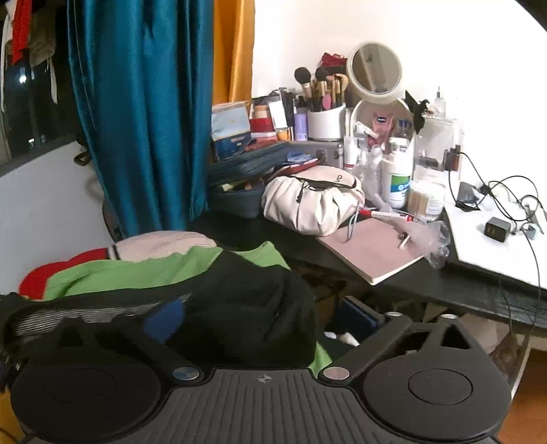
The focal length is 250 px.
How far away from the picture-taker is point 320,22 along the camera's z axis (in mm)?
647

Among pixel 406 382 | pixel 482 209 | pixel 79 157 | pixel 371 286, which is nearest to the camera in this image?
pixel 406 382

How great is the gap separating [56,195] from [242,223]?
1632mm

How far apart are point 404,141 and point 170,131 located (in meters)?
0.587

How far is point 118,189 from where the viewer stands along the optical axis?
0.523m

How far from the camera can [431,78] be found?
54.0cm

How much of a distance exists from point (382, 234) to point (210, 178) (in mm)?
425

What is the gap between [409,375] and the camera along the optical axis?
5.3 cm

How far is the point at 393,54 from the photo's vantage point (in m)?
0.533

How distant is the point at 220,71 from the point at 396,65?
1.673 feet

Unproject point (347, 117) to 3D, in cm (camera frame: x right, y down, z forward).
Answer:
(24.7, -35.5, 66.1)

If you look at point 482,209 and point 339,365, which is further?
point 482,209

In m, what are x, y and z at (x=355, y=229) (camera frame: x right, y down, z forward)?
(0.201, -0.024, 0.534)

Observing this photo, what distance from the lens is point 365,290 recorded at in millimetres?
406

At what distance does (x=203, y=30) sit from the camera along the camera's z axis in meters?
0.418

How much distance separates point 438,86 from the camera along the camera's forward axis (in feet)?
1.769

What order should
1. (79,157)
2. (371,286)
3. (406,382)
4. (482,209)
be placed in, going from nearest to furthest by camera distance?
(406,382), (371,286), (482,209), (79,157)

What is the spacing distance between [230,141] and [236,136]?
0.105 feet

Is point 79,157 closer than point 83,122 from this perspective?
No

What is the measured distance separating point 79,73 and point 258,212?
0.548 m

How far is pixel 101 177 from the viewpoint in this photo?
514 millimetres

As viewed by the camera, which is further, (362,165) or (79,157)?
(79,157)

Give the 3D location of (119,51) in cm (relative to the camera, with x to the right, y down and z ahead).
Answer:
(-26.9, -36.0, 33.7)
